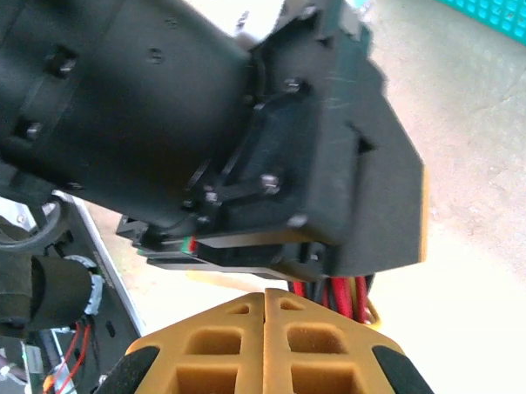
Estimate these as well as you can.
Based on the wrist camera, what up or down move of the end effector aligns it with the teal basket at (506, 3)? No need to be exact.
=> up: 78 mm
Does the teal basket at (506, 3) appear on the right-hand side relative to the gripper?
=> yes
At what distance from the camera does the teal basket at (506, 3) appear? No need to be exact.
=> about 248 mm
